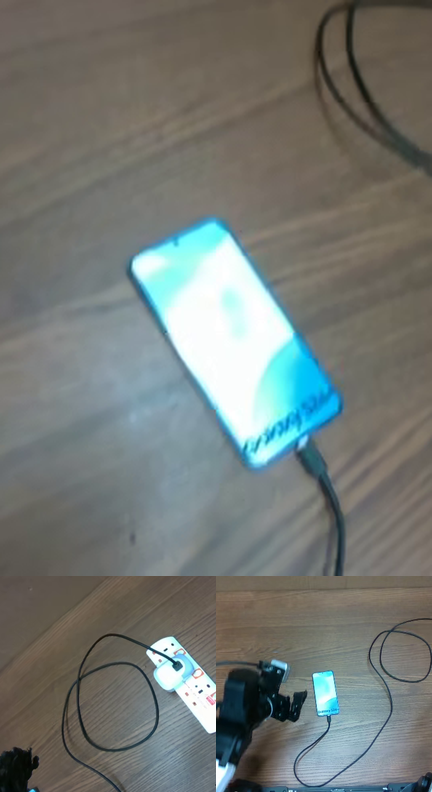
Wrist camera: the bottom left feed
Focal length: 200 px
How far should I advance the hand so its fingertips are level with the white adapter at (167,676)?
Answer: 26.6 centimeters
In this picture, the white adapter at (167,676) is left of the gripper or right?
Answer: right
